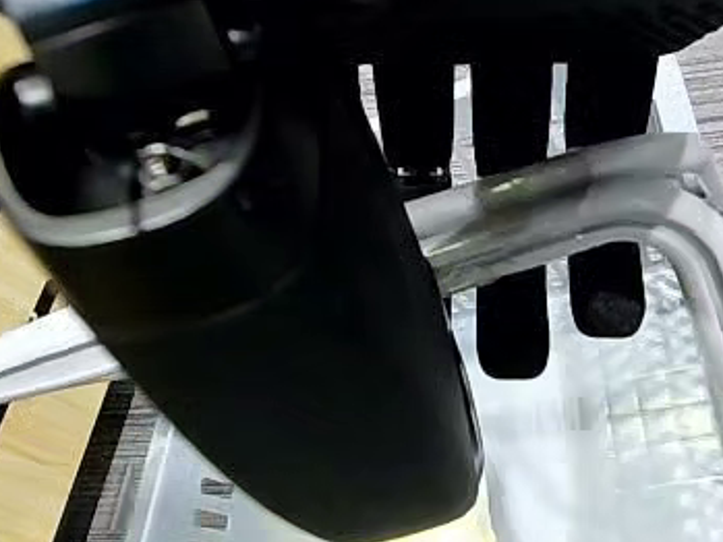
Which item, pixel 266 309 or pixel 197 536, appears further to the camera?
pixel 197 536

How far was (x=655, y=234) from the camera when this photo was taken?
10.0cm

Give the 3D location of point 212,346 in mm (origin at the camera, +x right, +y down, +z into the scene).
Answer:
(-14, 7, 63)

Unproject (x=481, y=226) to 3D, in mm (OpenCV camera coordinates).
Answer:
(20, -7, 101)

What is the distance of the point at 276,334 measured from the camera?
0.063m

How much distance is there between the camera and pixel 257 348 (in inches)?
2.51

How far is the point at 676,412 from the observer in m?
0.329

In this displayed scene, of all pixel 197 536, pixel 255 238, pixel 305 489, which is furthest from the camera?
pixel 197 536

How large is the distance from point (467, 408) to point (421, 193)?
0.051 metres

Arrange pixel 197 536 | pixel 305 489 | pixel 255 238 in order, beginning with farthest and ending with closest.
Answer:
pixel 197 536 → pixel 305 489 → pixel 255 238

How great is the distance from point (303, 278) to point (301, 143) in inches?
0.49

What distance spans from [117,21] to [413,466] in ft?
0.199

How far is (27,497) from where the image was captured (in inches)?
24.07

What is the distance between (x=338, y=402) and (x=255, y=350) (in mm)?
13

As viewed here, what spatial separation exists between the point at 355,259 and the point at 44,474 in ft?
2.160

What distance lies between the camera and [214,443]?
0.075 m

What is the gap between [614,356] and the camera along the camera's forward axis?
367mm

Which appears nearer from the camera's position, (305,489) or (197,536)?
(305,489)

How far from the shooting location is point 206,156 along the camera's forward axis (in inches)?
2.24

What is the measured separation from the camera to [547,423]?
373mm

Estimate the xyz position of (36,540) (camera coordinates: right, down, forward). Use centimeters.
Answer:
(-28.1, 23.7, 61.5)

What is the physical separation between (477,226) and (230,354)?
0.167 ft

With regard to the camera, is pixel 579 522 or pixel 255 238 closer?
pixel 255 238
